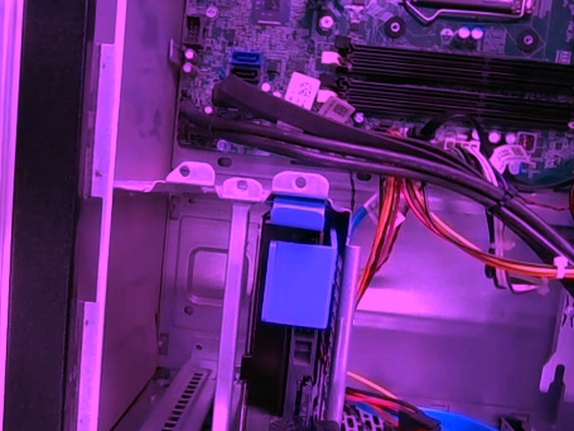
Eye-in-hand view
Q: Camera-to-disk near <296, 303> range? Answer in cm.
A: 15.8
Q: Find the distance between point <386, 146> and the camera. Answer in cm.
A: 22.9
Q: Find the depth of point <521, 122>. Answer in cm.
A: 28.6
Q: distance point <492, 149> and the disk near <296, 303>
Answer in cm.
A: 17.6
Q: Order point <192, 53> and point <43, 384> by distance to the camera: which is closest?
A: point <43, 384>
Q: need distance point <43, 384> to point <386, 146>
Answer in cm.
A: 16.6
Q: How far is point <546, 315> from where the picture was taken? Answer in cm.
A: 31.4
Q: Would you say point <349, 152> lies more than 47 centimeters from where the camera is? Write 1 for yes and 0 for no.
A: 0
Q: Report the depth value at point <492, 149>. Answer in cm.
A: 27.9
